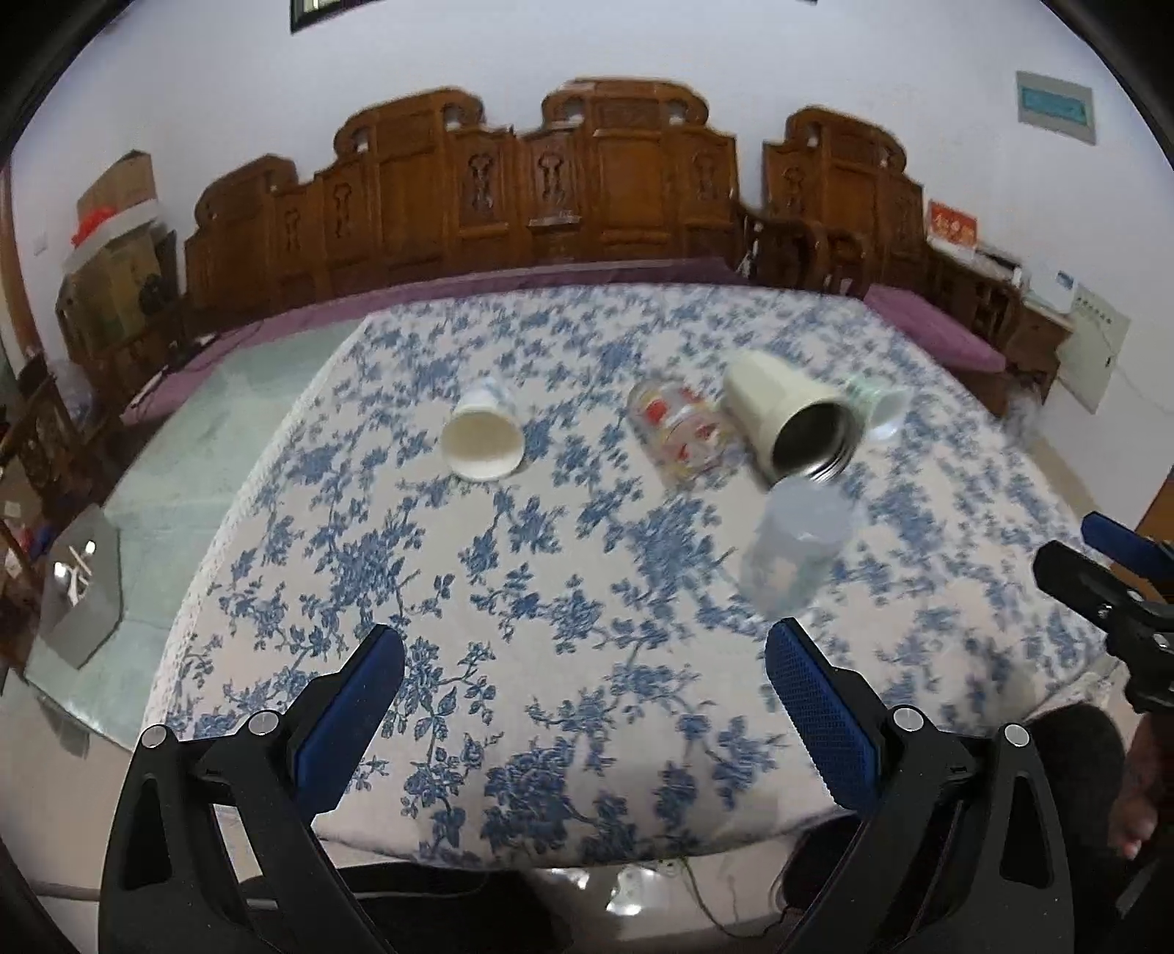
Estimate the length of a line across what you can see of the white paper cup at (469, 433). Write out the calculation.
True size ~ 6.8 cm
Edge pixels: (440, 440), (520, 421)
Size in pixels = sqrt((520 - 440)**2 + (440 - 421)**2) = 82 px
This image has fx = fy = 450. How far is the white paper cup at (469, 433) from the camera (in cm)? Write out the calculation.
Distance = focal length * true size / size in pixels = 450 * 6.8 / 82 = 37.3 cm
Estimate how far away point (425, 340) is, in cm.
61.5
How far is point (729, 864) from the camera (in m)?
0.17
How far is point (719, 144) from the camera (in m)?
1.07
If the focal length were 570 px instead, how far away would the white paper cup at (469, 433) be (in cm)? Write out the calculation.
Distance = focal length * true size / size in pixels = 570 * 6.8 / 82 = 47.3 cm
